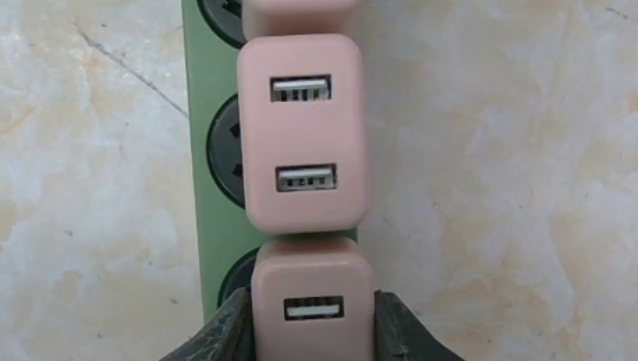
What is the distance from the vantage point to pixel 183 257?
0.196 m

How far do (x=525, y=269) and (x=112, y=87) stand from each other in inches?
5.90

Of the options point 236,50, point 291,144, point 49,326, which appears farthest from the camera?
point 49,326

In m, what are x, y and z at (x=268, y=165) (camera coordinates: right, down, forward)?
(-0.010, -0.003, 0.121)

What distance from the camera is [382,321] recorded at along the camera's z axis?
0.118 meters

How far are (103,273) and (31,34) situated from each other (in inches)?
3.09

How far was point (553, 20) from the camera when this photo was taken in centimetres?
20.5

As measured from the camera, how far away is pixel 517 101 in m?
0.204

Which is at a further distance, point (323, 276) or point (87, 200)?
point (87, 200)

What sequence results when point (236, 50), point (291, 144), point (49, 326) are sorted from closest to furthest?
point (291, 144) < point (236, 50) < point (49, 326)

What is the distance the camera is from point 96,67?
0.194m

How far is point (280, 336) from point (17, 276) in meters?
0.113

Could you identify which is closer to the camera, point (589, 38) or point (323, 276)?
point (323, 276)

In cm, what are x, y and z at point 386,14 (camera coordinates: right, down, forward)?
(2.2, -5.4, 20.1)

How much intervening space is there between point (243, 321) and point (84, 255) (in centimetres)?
9.5

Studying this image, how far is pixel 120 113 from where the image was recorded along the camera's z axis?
0.639 feet

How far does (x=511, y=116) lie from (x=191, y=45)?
4.23 inches

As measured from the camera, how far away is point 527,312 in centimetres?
20.5

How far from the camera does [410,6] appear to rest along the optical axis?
0.201 meters

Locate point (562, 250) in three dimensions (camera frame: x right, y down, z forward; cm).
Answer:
(8.4, 2.4, 20.6)

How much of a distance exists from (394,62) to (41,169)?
0.119 m

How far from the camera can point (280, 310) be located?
12.2 centimetres

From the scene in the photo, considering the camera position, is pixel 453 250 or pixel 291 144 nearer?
pixel 291 144
